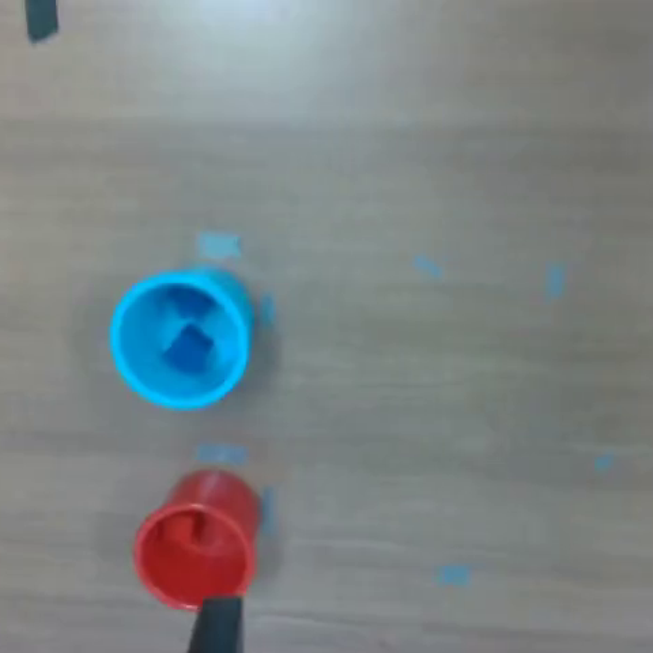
The depth at the red cup near (195, 543) is 71.1cm.
In reality, the blue cup near (182, 323) is 10.2cm wide.
As far as I can tell, the blue cup near (182, 323) is 64.9cm from the camera.
